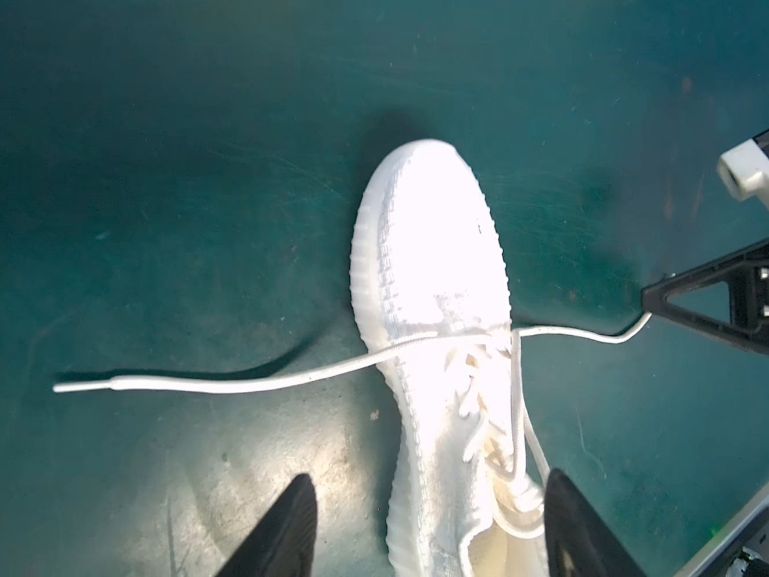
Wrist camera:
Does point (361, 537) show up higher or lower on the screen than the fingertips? lower
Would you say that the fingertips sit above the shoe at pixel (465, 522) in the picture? yes
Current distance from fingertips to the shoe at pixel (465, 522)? approx 9.9 cm
